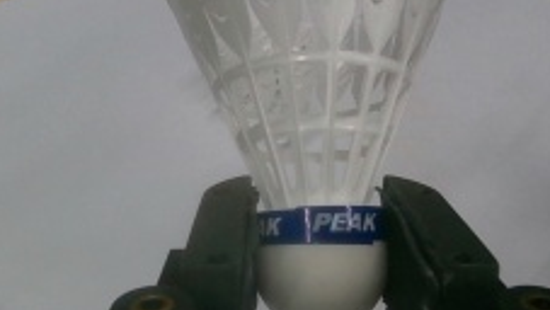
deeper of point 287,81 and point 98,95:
Point 98,95.
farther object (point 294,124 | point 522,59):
Point 522,59.
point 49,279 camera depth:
28.6 centimeters.
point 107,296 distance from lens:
28.8 centimeters.
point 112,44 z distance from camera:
36.7 centimeters.
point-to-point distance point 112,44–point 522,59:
32.4 centimeters.
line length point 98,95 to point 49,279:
12.4 centimeters.
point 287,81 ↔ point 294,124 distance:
0.7 centimeters.
